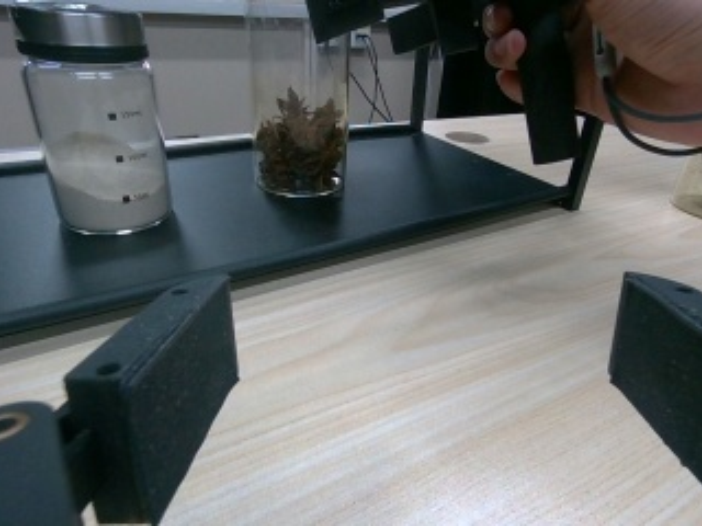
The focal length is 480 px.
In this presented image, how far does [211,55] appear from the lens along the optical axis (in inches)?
58.08

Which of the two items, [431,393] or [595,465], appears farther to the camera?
[431,393]

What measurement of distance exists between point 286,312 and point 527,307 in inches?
4.62

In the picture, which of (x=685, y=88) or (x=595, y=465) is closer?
(x=595, y=465)

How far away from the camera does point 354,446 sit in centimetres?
15.7

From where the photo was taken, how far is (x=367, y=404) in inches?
6.82

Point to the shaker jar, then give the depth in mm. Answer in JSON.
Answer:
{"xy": [95, 132], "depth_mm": 236}

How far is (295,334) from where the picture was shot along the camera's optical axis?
0.21 m

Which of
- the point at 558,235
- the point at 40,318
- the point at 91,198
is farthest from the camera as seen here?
the point at 558,235

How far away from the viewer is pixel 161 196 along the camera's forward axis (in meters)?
0.27

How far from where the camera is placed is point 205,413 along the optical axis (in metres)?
0.09

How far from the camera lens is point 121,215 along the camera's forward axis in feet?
0.85

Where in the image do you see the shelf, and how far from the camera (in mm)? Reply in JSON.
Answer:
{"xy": [415, 187], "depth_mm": 349}

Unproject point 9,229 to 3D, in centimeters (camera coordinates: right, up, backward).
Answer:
(-17.9, 1.8, -26.3)

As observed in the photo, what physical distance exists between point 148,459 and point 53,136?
0.22m

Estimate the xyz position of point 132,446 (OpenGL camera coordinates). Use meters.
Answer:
(-0.030, -0.025, -0.067)

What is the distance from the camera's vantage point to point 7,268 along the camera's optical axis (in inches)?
9.03

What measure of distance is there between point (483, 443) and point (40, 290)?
19.5 centimetres

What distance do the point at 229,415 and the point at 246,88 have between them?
1551 mm
